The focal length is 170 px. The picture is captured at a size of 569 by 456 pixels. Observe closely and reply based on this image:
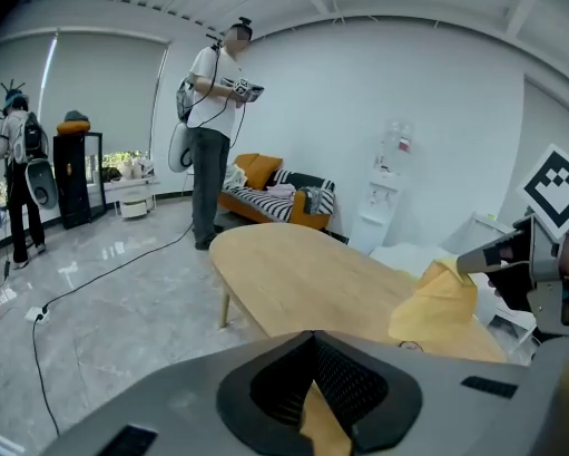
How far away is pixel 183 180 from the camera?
8.470ft

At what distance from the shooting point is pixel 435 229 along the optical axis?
1.19 meters

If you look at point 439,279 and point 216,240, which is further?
point 216,240

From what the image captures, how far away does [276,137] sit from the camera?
2047 millimetres

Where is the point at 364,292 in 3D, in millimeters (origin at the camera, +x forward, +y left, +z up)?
(385, -207, -166)

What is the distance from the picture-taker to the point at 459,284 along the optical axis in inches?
5.62

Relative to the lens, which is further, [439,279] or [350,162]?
[350,162]

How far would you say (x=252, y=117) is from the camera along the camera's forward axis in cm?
220.5

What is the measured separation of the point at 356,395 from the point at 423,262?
1.32 m

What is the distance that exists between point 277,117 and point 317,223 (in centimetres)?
145.6

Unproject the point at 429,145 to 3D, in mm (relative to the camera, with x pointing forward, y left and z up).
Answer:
(1109, -1227, 776)

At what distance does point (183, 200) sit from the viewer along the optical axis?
2534 mm

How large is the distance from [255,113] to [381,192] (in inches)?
78.18

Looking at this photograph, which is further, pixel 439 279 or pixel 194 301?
pixel 194 301

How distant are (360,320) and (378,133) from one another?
169.1 centimetres

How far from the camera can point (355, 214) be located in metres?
1.66

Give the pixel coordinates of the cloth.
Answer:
[435,304]

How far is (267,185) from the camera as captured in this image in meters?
2.05
